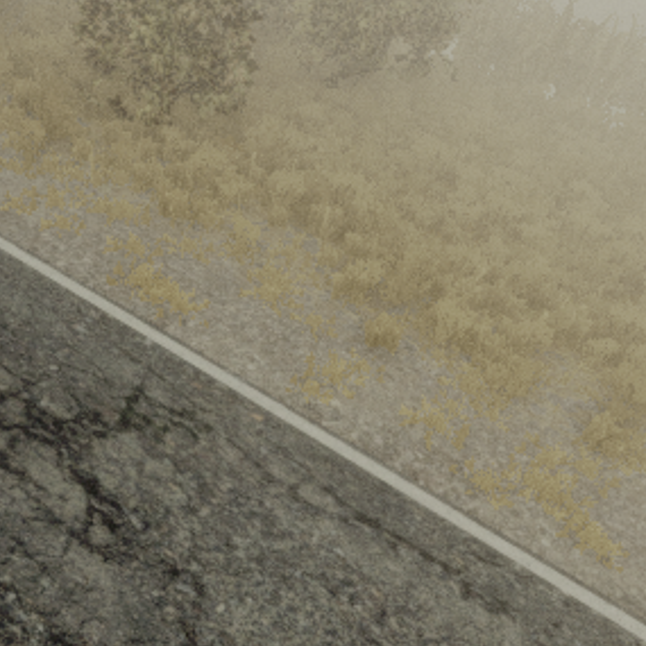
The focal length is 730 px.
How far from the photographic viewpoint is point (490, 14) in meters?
18.5

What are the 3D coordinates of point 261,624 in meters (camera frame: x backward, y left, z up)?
(-4.52, 0.40, -1.94)

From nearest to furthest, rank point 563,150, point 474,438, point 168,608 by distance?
1. point 168,608
2. point 474,438
3. point 563,150

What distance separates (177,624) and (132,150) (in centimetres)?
660

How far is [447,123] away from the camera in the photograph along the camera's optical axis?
13.5 m

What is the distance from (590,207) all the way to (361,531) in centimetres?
878

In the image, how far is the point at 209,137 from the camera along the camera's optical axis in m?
11.3

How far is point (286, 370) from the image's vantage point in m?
7.16

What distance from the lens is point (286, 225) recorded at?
9688 millimetres

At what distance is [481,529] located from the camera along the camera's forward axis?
19.7 feet

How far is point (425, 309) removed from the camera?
856 centimetres

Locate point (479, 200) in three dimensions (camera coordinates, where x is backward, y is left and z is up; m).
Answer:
(-11.85, -2.25, 1.81)

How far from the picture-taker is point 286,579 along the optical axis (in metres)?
4.89

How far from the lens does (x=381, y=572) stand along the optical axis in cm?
524

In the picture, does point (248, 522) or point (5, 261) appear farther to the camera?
point (5, 261)

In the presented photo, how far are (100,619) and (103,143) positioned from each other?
299 inches

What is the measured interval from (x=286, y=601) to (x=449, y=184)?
9216 millimetres

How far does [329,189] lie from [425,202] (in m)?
1.37

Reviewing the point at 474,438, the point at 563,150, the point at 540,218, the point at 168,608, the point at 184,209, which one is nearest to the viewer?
the point at 168,608

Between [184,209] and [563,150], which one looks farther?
[563,150]

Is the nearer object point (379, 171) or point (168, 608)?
point (168, 608)

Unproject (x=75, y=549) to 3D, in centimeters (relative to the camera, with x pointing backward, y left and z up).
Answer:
(-448, 163, -150)

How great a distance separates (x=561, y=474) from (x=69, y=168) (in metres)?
6.69
